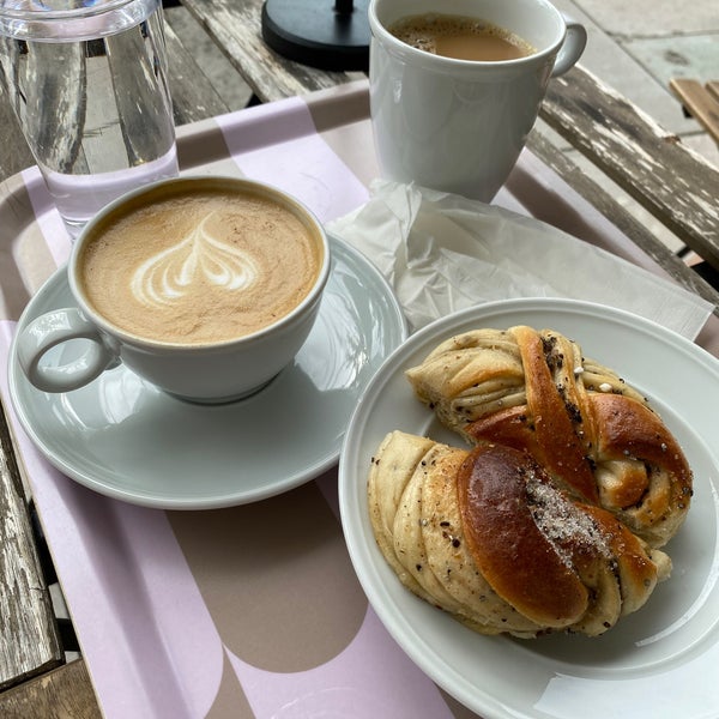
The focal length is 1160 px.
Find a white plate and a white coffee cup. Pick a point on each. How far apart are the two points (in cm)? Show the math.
White plate: pixel (224, 436), depth ≈ 46.4 cm
White coffee cup: pixel (176, 355), depth ≈ 42.7 cm
Gap in the image plane ≈ 3.5 cm
Depth gap = 46.4 - 42.7 = 3.7 cm
Distance = sqrt(gap in the image plane^2 + depth gap^2) = sqrt(3.5^2 + 3.7^2) = 5.1 cm
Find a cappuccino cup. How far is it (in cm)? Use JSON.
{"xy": [187, 290], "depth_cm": 46.2}
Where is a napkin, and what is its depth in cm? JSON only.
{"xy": [495, 259], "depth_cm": 54.9}
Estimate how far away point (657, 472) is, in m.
0.42
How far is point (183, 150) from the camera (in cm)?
61.7
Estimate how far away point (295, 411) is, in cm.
47.2
